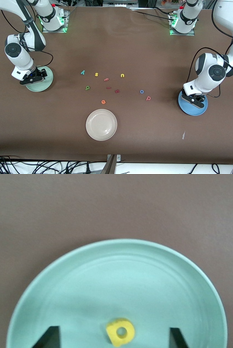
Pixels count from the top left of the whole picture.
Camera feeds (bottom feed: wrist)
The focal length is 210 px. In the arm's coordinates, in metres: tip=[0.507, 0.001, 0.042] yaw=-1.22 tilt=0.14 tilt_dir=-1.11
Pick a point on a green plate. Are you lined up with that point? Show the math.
Green plate: pixel (134, 268)
Going straight down, the gripper lands at: (112, 315)
Gap right in the image ≈ 0.021 m
Gap up in the image ≈ 0.047 m
Image right, in the arm's axes = (cos(yaw), sin(yaw)) = (cos(-1.22), sin(-1.22)) = (0.344, -0.939)
Image up, in the arm's axes = (-sin(yaw), cos(yaw)) = (0.939, 0.344)
Move = gap right × image right + gap up × image up = 0.021 × (0.344, -0.939) + 0.047 × (0.939, 0.344) = (0.051, -0.004) m
Goal = tip + move = (0.507, 0.001) + (0.051, -0.004) = (0.558, -0.003) m
Distance to move = √(0.051² + (-0.004)²) = 0.051 m
Lined up (within 0.02 m)? 0.051 ≥ 0.02, so no
